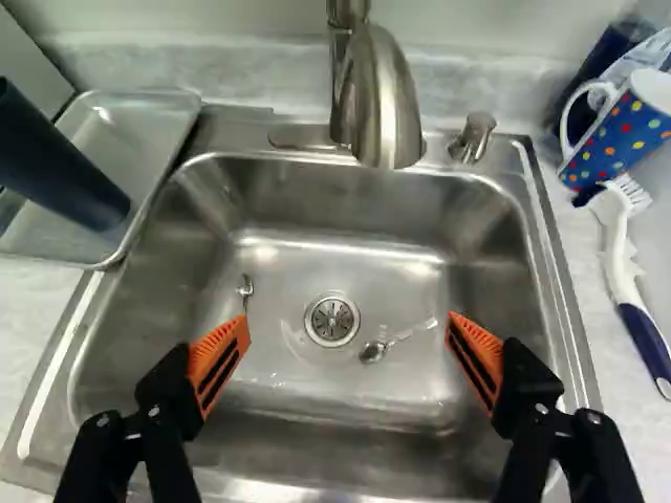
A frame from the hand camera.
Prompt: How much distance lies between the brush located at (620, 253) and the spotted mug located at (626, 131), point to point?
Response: 14.6 centimetres.

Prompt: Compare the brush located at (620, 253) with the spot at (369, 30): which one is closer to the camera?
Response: The spot at (369, 30).

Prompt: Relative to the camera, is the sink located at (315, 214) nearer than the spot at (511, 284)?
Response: No.

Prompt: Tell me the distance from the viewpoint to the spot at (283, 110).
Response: 44.5 centimetres.

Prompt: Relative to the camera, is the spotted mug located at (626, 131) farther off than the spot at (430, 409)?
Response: No.

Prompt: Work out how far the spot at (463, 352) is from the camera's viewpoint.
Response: 15.4 centimetres.

